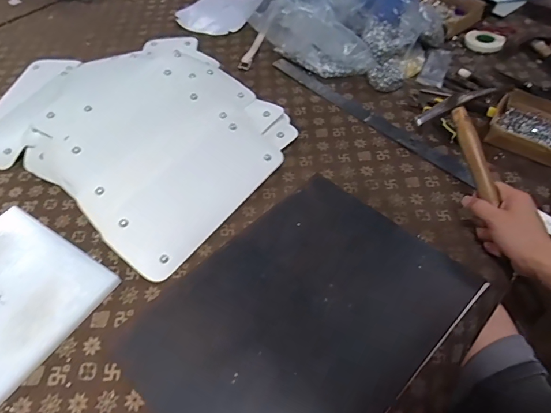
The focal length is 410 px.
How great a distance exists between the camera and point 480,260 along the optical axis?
22.24 inches

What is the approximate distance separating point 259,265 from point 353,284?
0.13m

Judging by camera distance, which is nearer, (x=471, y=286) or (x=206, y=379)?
(x=206, y=379)

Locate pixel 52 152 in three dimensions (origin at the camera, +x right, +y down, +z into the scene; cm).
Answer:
(-35.2, -8.5, 65.1)

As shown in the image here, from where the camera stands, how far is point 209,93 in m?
0.71

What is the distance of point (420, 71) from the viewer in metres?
0.85

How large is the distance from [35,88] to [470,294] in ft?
2.88

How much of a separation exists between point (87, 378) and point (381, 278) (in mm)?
383

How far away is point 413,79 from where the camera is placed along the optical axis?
0.83 meters

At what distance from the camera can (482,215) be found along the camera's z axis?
1.798 ft

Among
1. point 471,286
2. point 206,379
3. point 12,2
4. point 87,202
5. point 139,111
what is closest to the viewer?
point 206,379

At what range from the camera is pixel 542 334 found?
98.7cm

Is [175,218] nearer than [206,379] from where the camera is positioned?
No

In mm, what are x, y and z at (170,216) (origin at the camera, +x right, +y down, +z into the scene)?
(-156, 14, 613)

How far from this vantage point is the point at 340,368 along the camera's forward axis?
18.96 inches

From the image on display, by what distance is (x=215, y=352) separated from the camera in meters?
0.51

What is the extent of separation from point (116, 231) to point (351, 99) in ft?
1.64

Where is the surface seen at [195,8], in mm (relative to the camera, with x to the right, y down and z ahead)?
(-193, -478, 998)

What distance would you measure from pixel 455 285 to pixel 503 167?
0.25 meters

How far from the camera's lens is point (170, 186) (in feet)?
2.07

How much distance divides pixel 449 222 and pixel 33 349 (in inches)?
22.85

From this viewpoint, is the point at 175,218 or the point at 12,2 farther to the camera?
the point at 12,2

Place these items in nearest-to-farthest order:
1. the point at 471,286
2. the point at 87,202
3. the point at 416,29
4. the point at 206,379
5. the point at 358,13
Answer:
1. the point at 206,379
2. the point at 471,286
3. the point at 87,202
4. the point at 416,29
5. the point at 358,13
